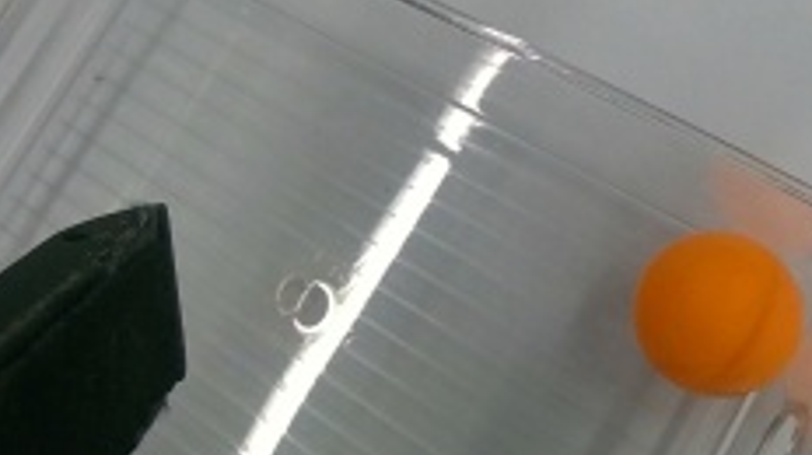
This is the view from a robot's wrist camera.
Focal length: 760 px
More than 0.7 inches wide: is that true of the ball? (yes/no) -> yes
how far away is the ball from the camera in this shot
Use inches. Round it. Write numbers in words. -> seven inches
